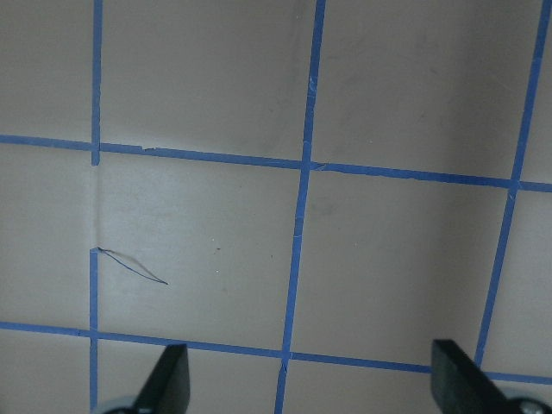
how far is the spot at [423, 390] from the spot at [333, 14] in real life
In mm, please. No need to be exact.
464 mm
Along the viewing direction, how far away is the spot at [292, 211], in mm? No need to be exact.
473 mm
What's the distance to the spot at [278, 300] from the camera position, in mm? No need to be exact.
494 mm
